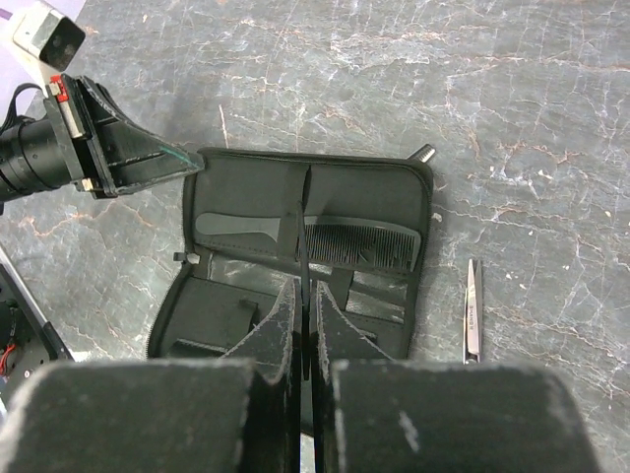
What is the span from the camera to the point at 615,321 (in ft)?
0.765

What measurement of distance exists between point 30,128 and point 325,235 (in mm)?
262

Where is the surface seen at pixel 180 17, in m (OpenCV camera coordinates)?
(-0.159, -0.264, 0.458)

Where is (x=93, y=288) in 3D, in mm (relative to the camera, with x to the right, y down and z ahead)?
(-256, 59, 445)

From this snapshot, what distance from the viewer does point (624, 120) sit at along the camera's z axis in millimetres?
248

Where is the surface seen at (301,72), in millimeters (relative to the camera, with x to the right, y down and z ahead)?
(-11, -157, 366)

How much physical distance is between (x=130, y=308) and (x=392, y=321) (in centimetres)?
28.5

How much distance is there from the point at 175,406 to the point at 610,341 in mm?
283

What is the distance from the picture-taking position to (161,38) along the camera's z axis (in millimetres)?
466

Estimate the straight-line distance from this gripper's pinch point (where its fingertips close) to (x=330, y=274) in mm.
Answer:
164

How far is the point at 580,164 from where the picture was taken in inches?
10.02

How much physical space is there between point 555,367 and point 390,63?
26.2 centimetres

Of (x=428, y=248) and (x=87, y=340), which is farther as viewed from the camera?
(x=87, y=340)

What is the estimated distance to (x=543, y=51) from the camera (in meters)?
0.276

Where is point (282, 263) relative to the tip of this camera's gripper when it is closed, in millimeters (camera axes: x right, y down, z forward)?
(-25, 2, 188)

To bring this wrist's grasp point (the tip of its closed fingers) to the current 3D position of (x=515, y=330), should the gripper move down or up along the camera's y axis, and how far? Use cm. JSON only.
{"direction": "down", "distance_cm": 4.1}

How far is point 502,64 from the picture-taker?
11.30 inches

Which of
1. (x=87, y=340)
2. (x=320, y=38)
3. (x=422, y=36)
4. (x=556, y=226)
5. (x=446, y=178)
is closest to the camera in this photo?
(x=556, y=226)

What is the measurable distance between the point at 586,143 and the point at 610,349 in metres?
0.133

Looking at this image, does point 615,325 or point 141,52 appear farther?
point 141,52

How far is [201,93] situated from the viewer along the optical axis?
42.0cm

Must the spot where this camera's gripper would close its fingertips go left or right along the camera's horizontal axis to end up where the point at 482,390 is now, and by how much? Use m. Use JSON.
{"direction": "right", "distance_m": 0.016}

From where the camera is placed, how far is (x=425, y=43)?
0.316 meters

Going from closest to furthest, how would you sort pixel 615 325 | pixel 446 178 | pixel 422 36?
pixel 615 325 → pixel 446 178 → pixel 422 36

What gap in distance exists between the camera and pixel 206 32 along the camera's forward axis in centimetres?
43.4

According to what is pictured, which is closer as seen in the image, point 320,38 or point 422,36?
point 422,36

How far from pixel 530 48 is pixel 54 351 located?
568mm
